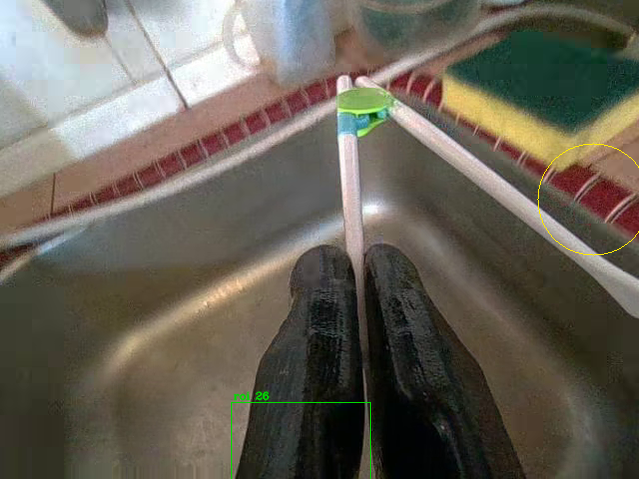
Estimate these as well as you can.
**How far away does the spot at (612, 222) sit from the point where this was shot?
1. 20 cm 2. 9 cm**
1

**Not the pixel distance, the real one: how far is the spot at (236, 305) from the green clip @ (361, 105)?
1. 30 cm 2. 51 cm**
1

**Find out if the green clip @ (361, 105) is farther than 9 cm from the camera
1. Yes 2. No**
1

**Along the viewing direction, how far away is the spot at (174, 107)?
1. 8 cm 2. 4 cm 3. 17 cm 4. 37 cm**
4

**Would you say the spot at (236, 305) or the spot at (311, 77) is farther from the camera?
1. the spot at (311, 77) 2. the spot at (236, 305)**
2

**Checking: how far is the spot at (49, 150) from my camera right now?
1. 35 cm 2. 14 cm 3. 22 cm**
1

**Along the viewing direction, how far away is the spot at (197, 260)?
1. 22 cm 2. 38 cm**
2

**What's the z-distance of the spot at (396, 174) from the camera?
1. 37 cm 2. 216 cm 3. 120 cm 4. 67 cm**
1

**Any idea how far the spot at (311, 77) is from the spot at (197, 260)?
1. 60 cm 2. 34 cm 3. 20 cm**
3

